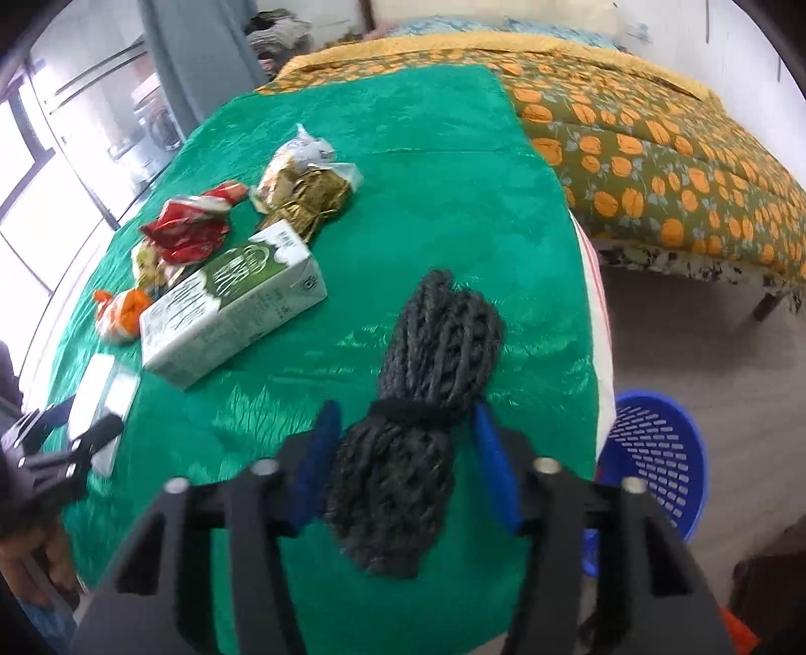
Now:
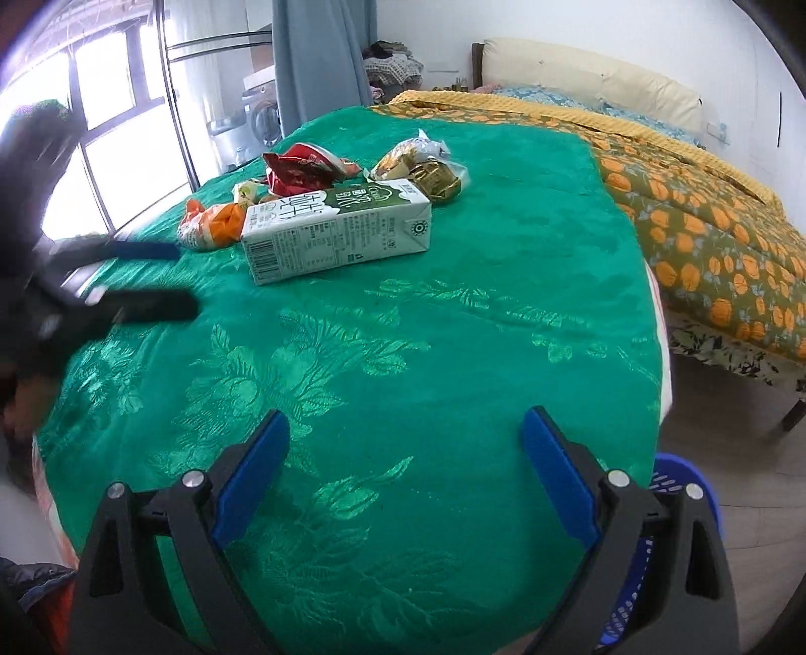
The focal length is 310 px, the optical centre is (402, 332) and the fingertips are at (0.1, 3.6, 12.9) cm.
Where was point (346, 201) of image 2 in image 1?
[225, 282]
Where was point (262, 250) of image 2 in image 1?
[167, 370]
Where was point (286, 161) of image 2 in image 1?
[164, 228]
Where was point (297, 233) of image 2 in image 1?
[190, 345]
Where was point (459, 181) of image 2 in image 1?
[348, 184]
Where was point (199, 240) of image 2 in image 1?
[117, 337]
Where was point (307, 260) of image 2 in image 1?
[211, 359]
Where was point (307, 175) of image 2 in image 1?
[192, 227]
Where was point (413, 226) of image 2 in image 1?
[301, 286]
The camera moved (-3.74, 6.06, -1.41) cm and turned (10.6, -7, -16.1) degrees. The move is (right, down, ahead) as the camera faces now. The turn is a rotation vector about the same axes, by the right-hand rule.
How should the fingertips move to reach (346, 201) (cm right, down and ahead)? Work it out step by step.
Match in image 1: (225, 282)
Lens distortion: large, but it has little effect on this depth
Without the rotation = (225, 282) rotated by (-10.6, 7, 16.1) degrees = (286, 302)
Parallax in y = 302 − 201 = 101 px
Pixels from centre = 302 − 332 = -30 px
Depth = (focal length × move down − pixels from centre × move ahead) / parallax = (310 × 6.06 − (-30) × (-1.41)) / 101 = (1878.6 − 42.3) / 101 = 1836.3 / 101 = 18.2 cm
Right of the camera ≈ -3.6 cm
Down from the camera ≈ -8.3 cm
From the fingertips = (right, down, depth) − fingertips = (-3.6, -8.3, 18.2) − (0.1, 3.6, 12.9) = (-3.7, -11.9, 5.3) cm
Between the fingers? no
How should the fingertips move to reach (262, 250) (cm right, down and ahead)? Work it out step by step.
Match in image 1: (167, 370)
Lens distortion: large, but it has little effect on this depth
Without the rotation = (167, 370) rotated by (-10.6, 7, 16.1) degrees = (209, 365)
Parallax in y = 365 − 250 = 115 px
Pixels from centre = 365 − 332 = 33 px
Depth = (focal length × move down − pixels from centre × move ahead) / parallax = (310 × 6.06 − 33 × (-1.41)) / 115 = (1878.6 − (-46.53)) / 115 = 1925.13 / 115 = 16.7 cm
Right of the camera ≈ -8.3 cm
Down from the camera ≈ -5.0 cm
From the fingertips = (right, down, depth) − fingertips = (-8.3, -5.0, 16.7) − (0.1, 3.6, 12.9) = (-8.4, -8.6, 3.8) cm
Between the fingers? no
